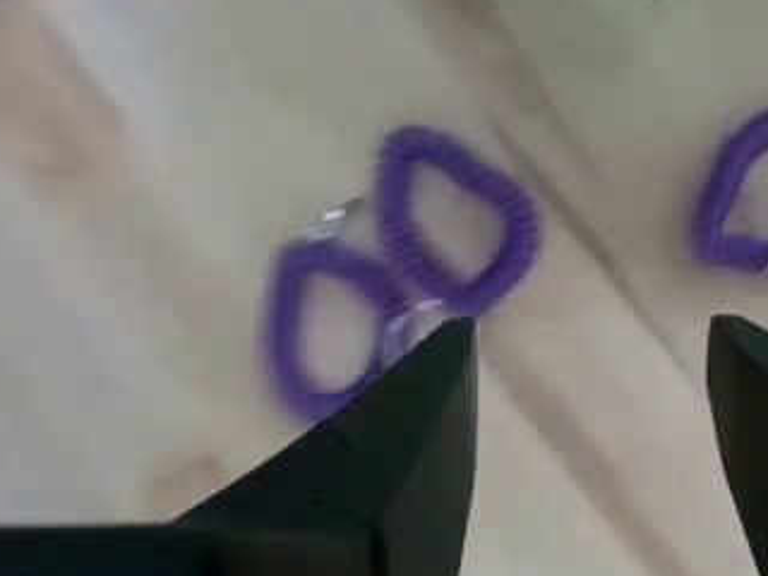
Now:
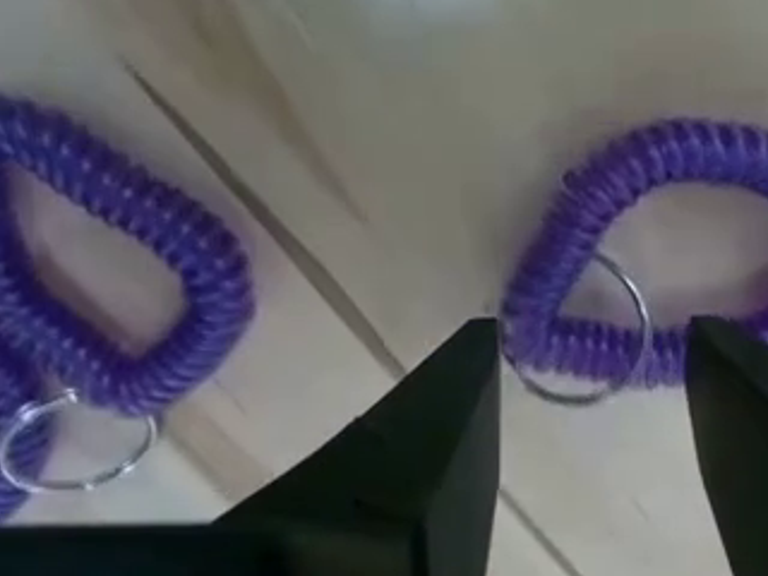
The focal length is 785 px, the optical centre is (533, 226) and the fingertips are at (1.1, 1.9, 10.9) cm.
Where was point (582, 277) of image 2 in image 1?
[733, 207]
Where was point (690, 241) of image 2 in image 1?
out of view
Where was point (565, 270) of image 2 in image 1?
[723, 203]
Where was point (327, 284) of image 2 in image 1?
[578, 226]
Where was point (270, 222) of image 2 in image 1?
[550, 193]
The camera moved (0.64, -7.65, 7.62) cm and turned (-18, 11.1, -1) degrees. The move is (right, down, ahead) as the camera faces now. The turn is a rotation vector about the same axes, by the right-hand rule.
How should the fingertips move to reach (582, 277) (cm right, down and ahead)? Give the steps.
Match in image 1: (733, 207)
Lens distortion: small
Without the rotation = (733, 207) rotated by (18, -11.1, 1) degrees = (585, -44)
Shift in y = -44 − 277 = -321 px
Pixels from centre = -44 − 226 = -270 px
Depth = (focal length × move down − pixels from centre × move ahead) / shift = (785 × (-7.65) − (-270) × 7.62) / (-321) = (-6005.25 − (-2057.4)) / (-321) = -3947.85 / (-321) = 12.3 cm
Right of the camera = (x − centre x) × depth / focal length = (582 − 533) × 12.3 / 785 = 0.8 cm
Down from the camera = (y − centre y) × depth / focal length = (277 − 226) × 12.3 / 785 = 0.8 cm
Offset = (right, down, depth) − fingertips = (0.8, 0.8, 12.3) − (1.1, 1.9, 10.9) = (-0.3, -1.1, 1.4) cm
Between the fingers? no
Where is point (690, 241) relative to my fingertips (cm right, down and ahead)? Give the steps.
Match in image 1: out of view, so can't triangulate
Estimated depth ≈ 12.2 cm
Right of the camera = (x − centre x) × depth / focal length = (690 − 533) × 12.2 / 785 = 2.4 cm
Down from the camera = (y − centre y) × depth / focal length = (241 − 226) × 12.2 / 785 = 0.2 cm
Offset = (right, down, depth) − fingertips = (2.4, 0.2, 12.2) − (1.1, 1.9, 10.9) = (1.3, -1.7, 1.3) cm
Between the fingers? no
